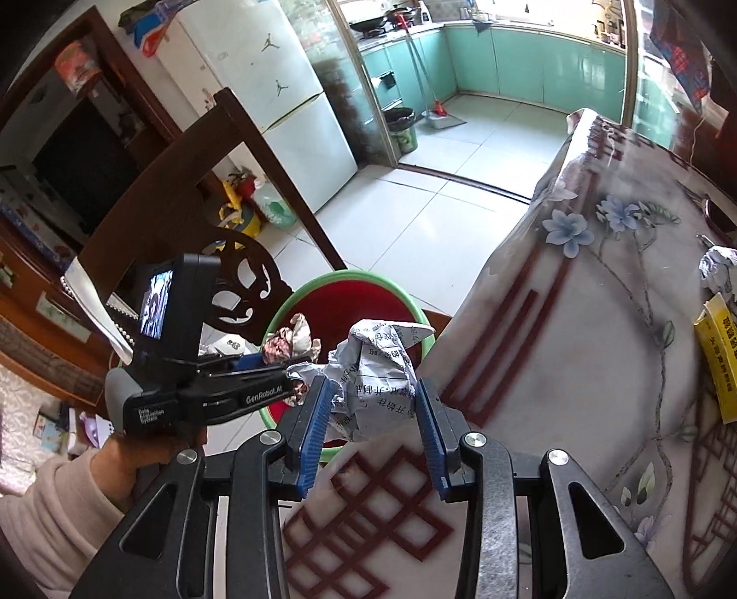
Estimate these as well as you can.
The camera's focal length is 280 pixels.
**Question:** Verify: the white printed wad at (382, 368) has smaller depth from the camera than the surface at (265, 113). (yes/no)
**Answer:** yes

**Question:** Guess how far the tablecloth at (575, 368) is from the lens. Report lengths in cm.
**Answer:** 17.5cm

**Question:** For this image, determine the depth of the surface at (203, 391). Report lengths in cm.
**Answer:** 13.4cm

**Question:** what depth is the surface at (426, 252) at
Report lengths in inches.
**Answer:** 47.5in

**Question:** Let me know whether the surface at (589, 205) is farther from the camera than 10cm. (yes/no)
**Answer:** yes

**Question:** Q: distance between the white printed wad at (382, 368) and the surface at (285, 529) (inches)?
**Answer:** 7.4in

